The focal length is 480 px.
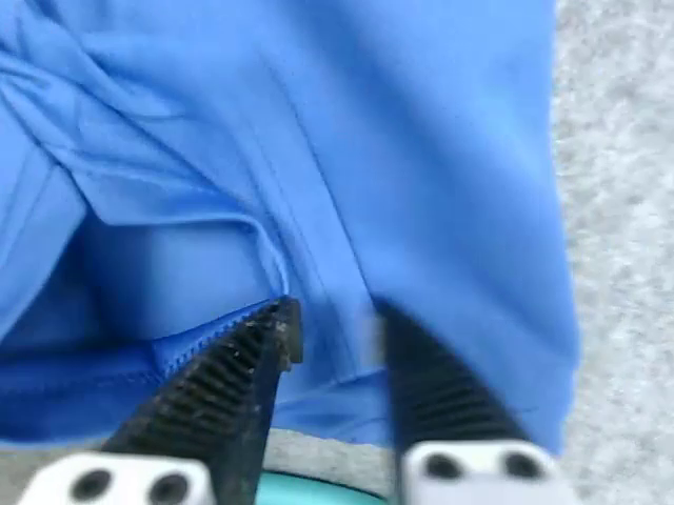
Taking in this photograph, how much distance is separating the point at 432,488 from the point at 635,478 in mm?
182

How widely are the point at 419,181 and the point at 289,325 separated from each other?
0.051m

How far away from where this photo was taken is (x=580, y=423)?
185mm

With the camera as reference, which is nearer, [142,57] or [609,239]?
[142,57]

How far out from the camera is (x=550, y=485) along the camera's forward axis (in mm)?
71

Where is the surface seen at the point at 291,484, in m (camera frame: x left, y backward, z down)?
(0.016, -0.189, 0.094)

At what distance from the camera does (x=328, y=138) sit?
126 mm

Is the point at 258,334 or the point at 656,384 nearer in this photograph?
the point at 258,334

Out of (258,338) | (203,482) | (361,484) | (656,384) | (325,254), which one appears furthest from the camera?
(361,484)

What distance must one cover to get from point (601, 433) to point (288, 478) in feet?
0.409

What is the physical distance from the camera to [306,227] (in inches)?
5.22

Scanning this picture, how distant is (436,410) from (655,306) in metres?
0.113

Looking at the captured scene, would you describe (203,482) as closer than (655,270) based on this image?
Yes

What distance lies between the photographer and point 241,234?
135 mm

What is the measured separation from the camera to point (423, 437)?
83 millimetres

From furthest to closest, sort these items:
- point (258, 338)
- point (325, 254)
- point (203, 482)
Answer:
point (325, 254)
point (258, 338)
point (203, 482)

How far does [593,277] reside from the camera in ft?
0.505

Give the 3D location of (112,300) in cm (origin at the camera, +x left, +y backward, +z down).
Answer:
(6.6, -14.5, 1.6)

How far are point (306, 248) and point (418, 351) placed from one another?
0.143 feet

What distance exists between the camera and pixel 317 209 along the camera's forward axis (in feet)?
0.431

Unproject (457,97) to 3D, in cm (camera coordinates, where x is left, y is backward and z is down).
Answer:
(-3.0, -11.6, -3.6)

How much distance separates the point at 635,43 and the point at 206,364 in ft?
0.429

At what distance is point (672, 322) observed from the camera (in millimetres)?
163
